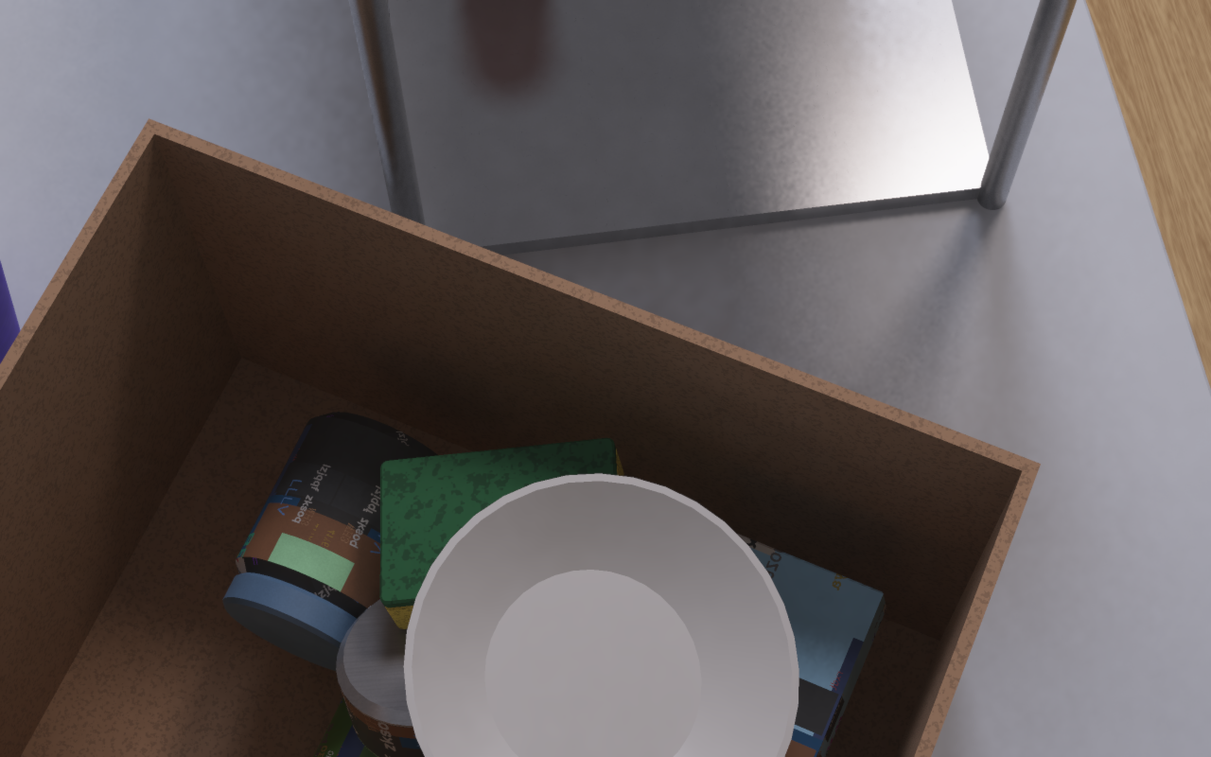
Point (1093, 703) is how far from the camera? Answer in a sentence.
The depth is 0.97 metres.
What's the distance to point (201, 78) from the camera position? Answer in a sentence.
Its depth is about 1.11 metres.
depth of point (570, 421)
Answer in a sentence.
It's 0.93 metres away.
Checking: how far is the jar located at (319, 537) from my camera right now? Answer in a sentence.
It's roughly 0.89 metres from the lens.
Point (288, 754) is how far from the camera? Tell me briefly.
Close to 0.96 metres.
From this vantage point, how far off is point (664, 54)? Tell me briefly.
Estimated at 1.10 metres.
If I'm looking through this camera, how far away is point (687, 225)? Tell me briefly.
About 1.07 metres.
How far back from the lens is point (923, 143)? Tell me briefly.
Approximately 1.08 metres.
